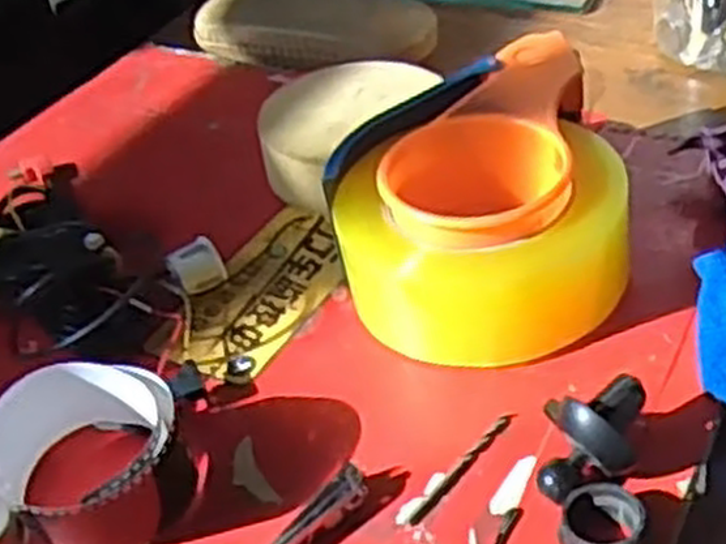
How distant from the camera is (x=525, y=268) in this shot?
403 millimetres

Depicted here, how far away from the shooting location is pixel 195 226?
517 millimetres

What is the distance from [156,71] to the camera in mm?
657

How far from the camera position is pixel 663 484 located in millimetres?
355

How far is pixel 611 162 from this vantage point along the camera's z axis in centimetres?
42.9

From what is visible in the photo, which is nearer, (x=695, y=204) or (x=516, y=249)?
(x=516, y=249)

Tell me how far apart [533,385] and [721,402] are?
0.071m

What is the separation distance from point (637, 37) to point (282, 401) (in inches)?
13.91

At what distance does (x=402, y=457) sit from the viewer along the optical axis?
1.261 feet

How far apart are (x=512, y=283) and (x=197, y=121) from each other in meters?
0.262

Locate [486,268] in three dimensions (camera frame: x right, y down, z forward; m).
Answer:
(0.048, -0.002, 0.402)

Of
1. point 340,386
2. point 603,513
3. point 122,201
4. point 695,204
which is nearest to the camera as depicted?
point 603,513

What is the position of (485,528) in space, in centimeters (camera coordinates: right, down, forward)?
(4.2, 8.8, 35.5)

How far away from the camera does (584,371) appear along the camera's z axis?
1.332 ft

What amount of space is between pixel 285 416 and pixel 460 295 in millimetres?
83

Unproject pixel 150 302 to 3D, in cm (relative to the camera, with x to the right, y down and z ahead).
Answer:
(-9.0, 1.3, 45.8)

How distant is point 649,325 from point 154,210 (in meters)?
0.253

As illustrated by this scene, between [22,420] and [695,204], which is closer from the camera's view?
[22,420]

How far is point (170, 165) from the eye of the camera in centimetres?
56.7

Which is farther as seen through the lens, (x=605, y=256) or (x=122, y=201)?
(x=122, y=201)

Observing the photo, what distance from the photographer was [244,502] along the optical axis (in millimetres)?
383

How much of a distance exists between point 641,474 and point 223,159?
29.6cm

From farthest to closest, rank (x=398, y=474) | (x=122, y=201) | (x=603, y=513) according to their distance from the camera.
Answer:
(x=122, y=201)
(x=398, y=474)
(x=603, y=513)
